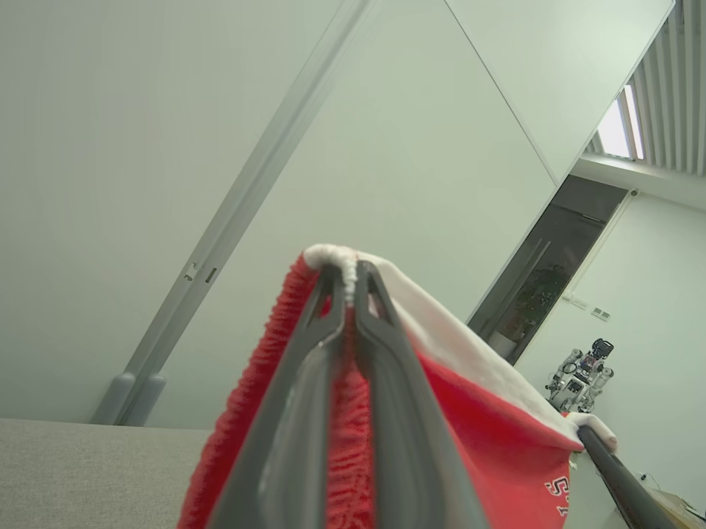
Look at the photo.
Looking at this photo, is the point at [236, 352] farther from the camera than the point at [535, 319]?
no
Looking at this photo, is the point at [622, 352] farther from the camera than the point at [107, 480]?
yes
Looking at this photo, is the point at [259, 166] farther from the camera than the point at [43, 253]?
yes
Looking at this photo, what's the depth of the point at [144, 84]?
50.9 cm
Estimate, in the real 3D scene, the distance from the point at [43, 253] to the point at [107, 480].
37.6 cm
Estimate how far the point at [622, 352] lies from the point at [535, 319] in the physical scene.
94.2 cm
